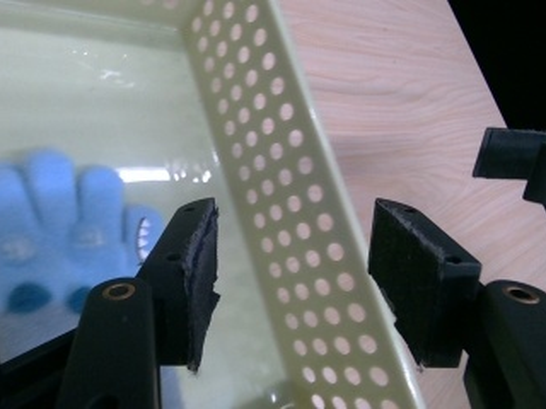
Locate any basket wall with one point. [285, 212]
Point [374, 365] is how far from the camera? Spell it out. Seventeen centimetres.
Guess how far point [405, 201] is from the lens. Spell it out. Thirty-five centimetres.
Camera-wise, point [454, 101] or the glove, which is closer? The glove.
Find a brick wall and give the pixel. Brick wall not found.
